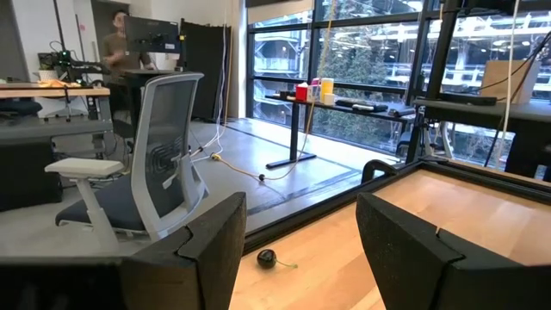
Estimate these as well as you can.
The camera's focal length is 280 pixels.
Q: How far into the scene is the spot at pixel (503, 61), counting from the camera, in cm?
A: 104.5 centimetres
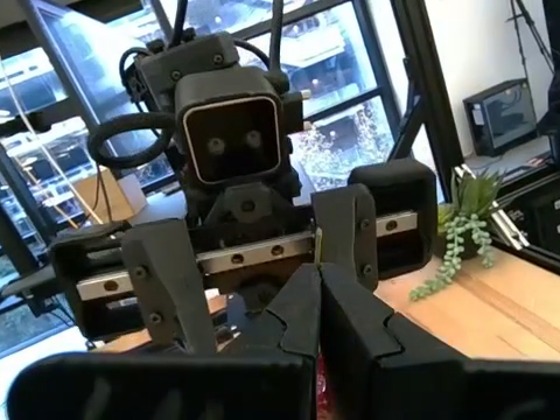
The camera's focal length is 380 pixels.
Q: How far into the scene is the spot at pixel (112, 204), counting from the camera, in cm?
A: 112.2 centimetres
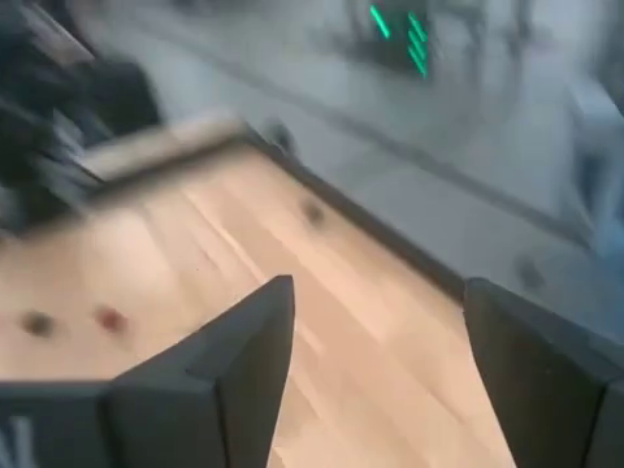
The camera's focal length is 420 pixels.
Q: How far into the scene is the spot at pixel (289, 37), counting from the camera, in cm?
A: 429.5 centimetres
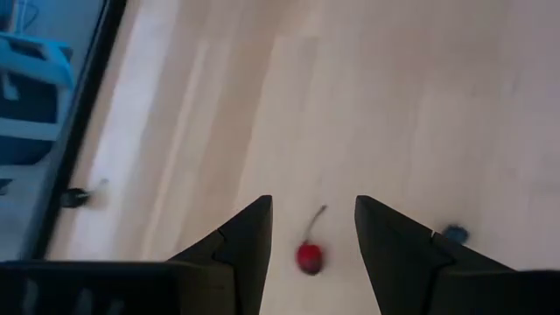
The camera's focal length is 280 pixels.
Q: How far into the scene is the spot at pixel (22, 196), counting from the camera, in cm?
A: 170.8 centimetres
